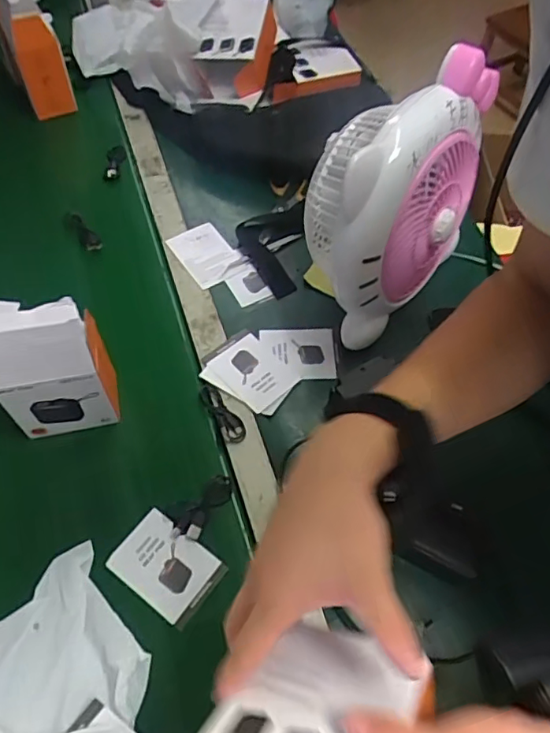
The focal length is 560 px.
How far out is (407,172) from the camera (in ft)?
1.686

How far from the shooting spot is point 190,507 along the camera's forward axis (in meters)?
0.569

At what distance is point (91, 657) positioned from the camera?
497 mm

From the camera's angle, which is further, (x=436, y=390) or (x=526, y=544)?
(x=526, y=544)

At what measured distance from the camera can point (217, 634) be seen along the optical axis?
525 millimetres

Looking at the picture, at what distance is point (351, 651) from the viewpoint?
0.347 metres

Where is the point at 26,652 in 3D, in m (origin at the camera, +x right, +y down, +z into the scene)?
(-0.216, 0.248, 0.483)

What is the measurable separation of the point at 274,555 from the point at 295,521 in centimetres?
2.3

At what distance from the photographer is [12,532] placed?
719 millimetres

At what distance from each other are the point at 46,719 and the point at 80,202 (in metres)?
0.628

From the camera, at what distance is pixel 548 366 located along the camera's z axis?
0.407 m

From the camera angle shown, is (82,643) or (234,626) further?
(82,643)

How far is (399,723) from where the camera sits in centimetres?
29.1

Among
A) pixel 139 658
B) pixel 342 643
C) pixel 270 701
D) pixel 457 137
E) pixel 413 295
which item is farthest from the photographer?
pixel 413 295

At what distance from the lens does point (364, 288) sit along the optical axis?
0.568 metres

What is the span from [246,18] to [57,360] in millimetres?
608

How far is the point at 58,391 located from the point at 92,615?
0.211m

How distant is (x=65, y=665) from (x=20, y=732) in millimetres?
55

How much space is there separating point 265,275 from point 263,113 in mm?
264

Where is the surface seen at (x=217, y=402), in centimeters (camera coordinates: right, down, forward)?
(-6.4, 4.0, 62.7)

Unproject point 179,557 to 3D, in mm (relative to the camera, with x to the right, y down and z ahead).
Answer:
(-94, 188, 548)

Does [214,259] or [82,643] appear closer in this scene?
[82,643]

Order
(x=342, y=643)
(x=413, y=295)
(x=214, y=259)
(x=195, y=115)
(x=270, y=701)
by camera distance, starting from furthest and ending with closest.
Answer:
1. (x=195, y=115)
2. (x=214, y=259)
3. (x=413, y=295)
4. (x=342, y=643)
5. (x=270, y=701)
